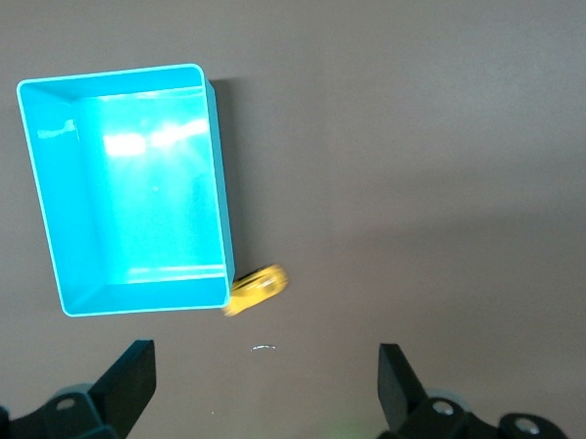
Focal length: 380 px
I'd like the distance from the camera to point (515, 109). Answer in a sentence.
The image puts point (515, 109) at a depth of 0.558 m.
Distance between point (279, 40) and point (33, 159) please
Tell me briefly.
Straight-line distance, point (279, 40) to point (33, 159): 0.370 m.
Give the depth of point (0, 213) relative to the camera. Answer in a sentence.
Point (0, 213) is at a depth of 0.607 m.
